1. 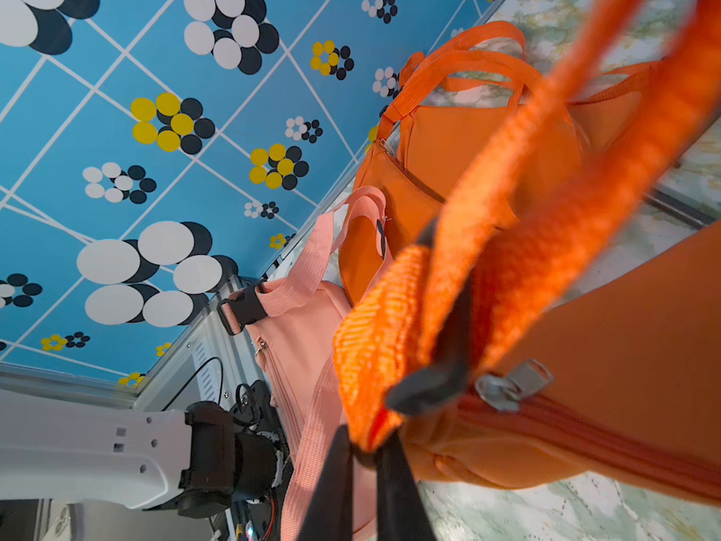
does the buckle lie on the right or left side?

left

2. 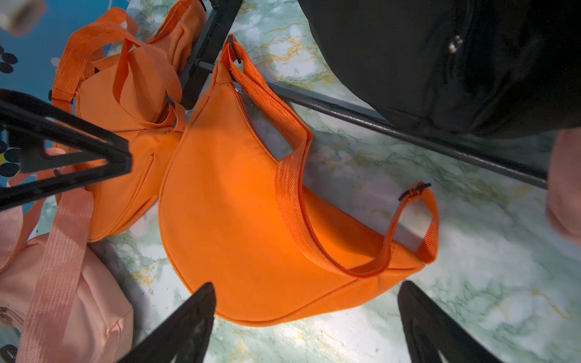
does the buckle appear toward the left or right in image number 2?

right

